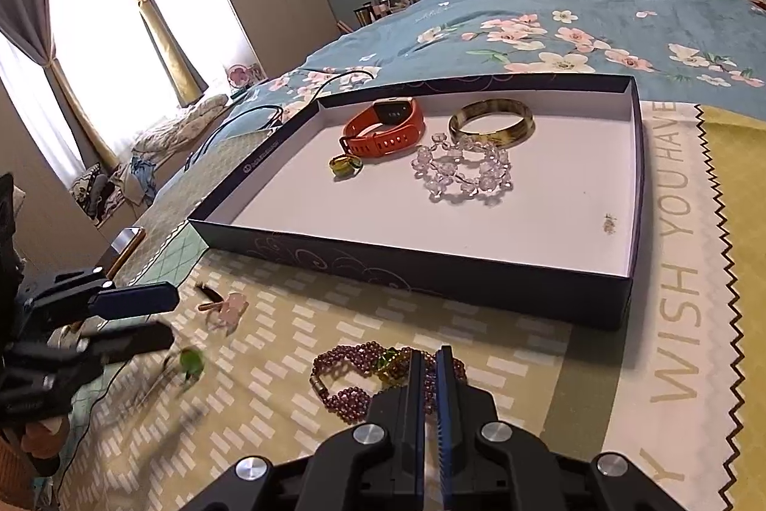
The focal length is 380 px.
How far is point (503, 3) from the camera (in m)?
0.762
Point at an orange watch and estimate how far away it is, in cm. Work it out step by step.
Location: (400, 112)
Opposite edges: (342, 148), (421, 110)
Size in the image = sqrt((421 - 342)^2 + (148 - 110)^2) = 88 px
True size ≈ 6.8 cm
Distance from the camera = focal length * true size / size in the image = 380 * 6.8 / 88 = 29.4 cm
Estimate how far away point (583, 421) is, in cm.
11.4
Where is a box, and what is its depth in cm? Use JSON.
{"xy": [552, 247], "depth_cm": 16.9}
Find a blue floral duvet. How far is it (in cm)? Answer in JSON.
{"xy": [617, 8], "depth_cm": 74.0}
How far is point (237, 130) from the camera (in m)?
0.797
